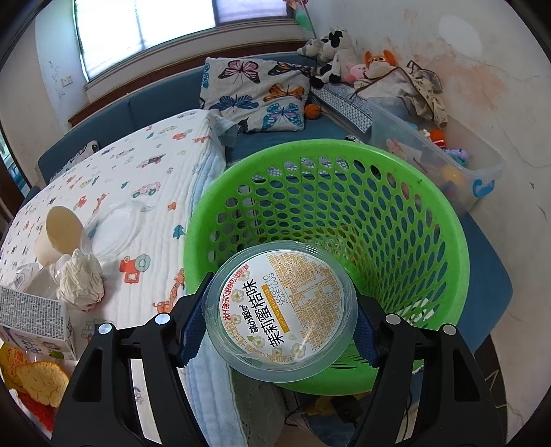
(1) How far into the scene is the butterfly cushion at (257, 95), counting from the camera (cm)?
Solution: Maybe 93.9 cm.
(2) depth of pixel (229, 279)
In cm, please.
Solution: I'd say 9.6 cm.
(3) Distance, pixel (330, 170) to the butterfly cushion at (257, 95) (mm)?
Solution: It's about 896 mm.
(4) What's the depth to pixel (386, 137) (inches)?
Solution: Around 22.4 in.
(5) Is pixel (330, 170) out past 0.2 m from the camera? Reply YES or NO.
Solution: YES.
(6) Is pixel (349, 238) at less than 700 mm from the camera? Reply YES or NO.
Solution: YES.
